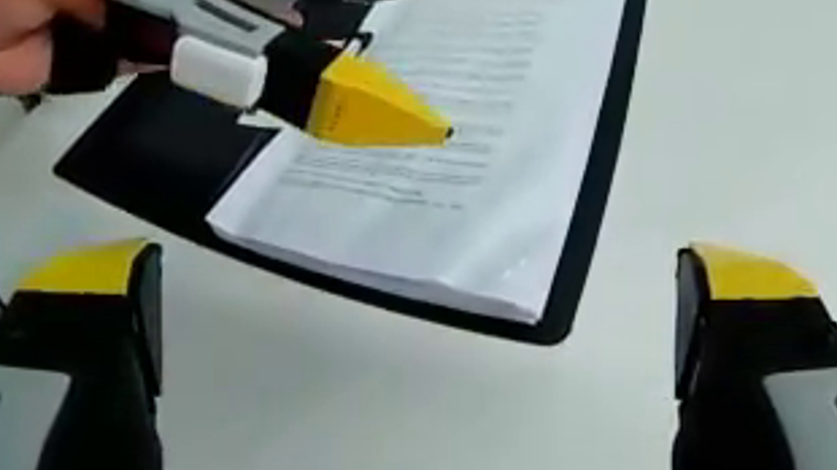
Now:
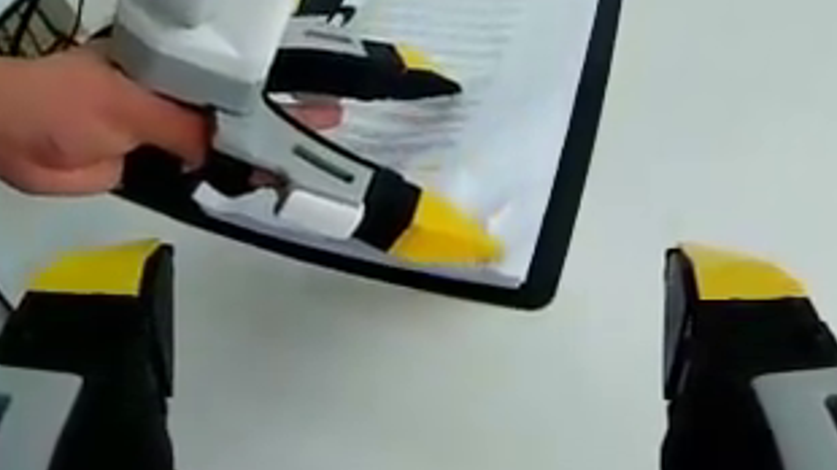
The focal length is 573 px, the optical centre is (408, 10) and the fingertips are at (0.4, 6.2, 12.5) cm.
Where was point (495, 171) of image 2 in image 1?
[515, 205]
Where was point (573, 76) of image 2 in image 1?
[592, 112]
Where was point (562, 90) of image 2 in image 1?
[581, 126]
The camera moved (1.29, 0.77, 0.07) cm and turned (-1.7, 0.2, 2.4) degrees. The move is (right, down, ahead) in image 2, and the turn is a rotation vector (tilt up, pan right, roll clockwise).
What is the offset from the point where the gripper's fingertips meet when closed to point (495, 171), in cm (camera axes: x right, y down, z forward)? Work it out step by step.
Match in image 1: (515, 205)
Lens distortion: too large to triangulate
Depth by eye ≈ 27.7 cm
Right of the camera ≈ 4.4 cm
Down from the camera ≈ 8.1 cm
Offset = (right, down, depth) - fingertips = (4.4, 8.1, 27.7) - (0.4, 6.2, 12.5) = (4.0, 1.9, 15.2) cm
Between the fingers? no
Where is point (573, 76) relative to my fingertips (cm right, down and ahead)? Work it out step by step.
Match in image 1: (592, 112)
Lens distortion: too large to triangulate
Depth by eye ≈ 31.5 cm
Right of the camera ≈ 9.4 cm
Down from the camera ≈ 3.8 cm
Offset = (right, down, depth) - fingertips = (9.4, 3.8, 31.5) - (0.4, 6.2, 12.5) = (9.0, -2.4, 19.0) cm
Between the fingers? no
